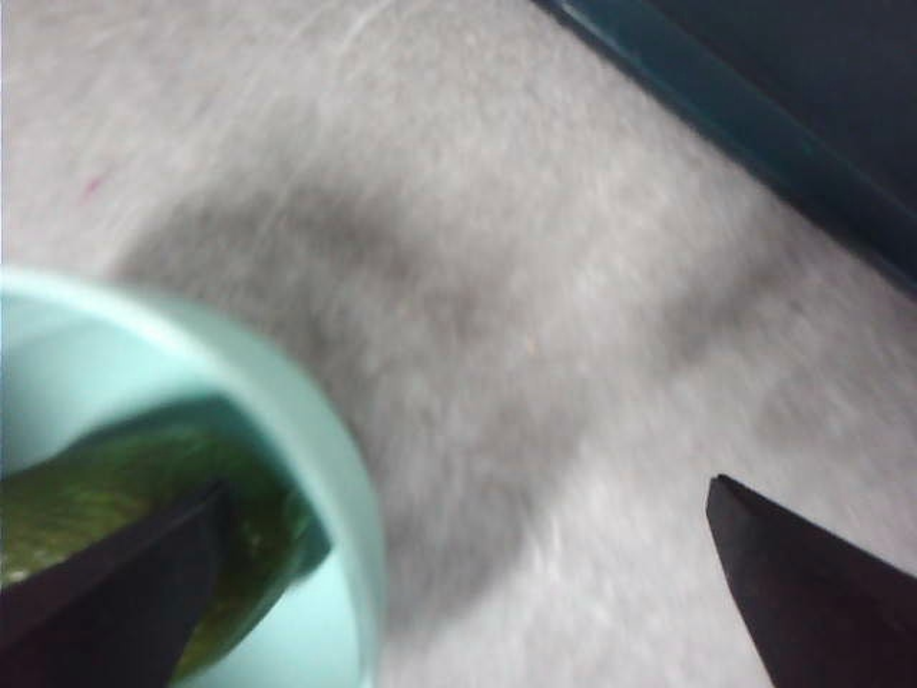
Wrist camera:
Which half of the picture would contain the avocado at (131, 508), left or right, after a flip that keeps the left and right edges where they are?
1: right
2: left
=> 2
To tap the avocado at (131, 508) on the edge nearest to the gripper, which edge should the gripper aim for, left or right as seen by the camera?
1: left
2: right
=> 2
